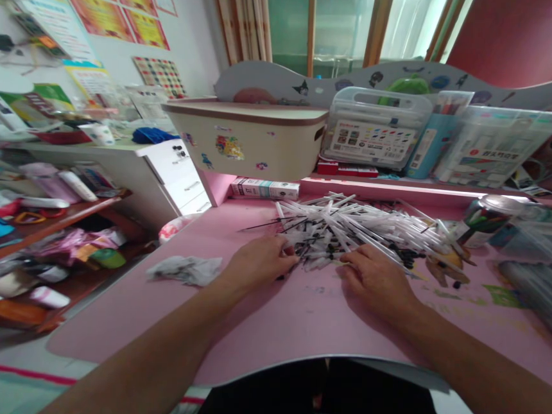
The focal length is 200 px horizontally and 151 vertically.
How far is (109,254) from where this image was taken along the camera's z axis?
3.653 ft

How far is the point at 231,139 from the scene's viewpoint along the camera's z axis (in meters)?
0.301

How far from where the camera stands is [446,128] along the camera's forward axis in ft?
0.861

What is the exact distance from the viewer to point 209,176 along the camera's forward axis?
0.475m

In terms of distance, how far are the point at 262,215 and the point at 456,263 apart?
409mm

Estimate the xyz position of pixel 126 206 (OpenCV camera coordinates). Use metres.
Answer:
(-0.735, -0.011, 1.192)

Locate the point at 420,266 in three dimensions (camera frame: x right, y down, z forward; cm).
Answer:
(25.6, 14.3, 32.3)

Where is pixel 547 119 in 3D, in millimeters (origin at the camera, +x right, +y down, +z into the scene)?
(353, -151, 182)

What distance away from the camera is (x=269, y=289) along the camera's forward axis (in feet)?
1.084

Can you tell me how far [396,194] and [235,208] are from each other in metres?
0.426

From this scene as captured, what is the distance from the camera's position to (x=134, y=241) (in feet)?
4.076

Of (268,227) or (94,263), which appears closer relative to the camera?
(268,227)

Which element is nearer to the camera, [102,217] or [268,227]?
[268,227]

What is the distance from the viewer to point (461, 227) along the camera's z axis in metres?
0.344

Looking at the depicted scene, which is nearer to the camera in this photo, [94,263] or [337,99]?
[337,99]

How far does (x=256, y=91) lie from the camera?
39.5cm

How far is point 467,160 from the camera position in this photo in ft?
0.853

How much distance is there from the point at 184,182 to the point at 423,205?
106.4 cm

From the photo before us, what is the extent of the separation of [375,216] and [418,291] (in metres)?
0.188

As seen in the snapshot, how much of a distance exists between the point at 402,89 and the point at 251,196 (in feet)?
1.522

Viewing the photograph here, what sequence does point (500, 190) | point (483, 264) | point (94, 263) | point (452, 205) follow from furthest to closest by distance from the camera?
1. point (94, 263)
2. point (452, 205)
3. point (483, 264)
4. point (500, 190)

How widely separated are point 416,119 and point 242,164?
304 mm

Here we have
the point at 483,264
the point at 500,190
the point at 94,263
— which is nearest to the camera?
the point at 500,190
